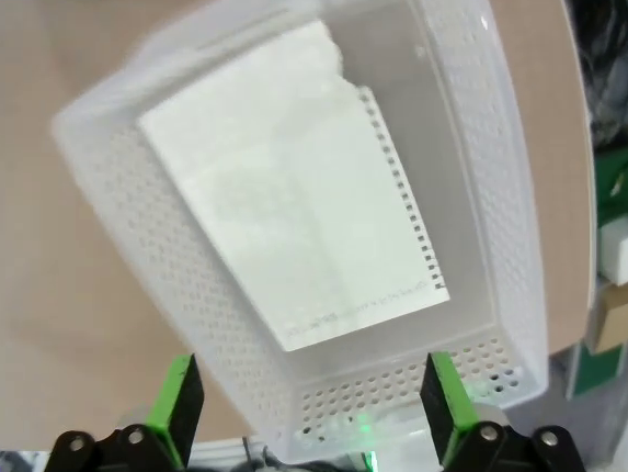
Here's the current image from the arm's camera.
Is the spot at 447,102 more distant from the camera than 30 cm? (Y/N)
N

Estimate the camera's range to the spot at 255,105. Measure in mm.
235 mm

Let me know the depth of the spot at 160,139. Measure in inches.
9.5 in

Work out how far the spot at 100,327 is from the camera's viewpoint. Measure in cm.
32.0 cm

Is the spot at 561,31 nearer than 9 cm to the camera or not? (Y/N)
N

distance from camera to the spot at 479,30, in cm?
15.2 cm

